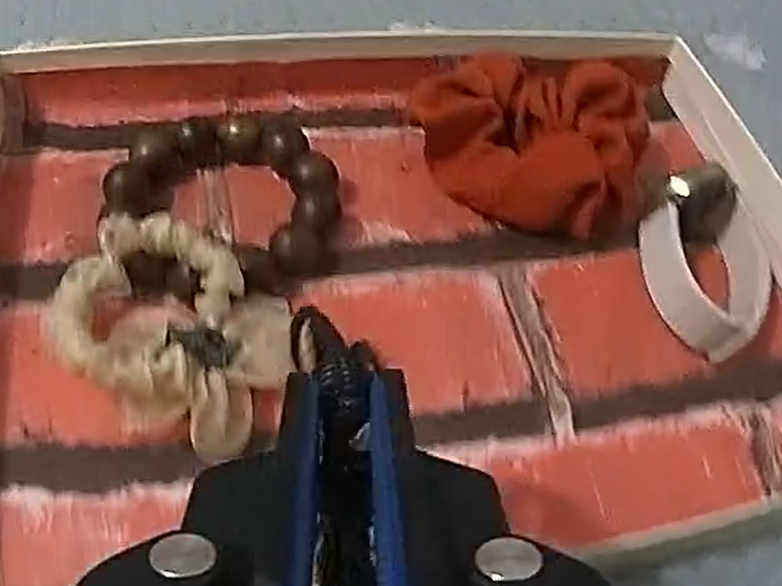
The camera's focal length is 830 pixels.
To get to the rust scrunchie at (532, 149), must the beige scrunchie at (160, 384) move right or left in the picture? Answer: right
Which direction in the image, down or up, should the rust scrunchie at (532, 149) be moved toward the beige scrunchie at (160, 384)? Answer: down
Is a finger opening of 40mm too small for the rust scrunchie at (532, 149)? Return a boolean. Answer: true
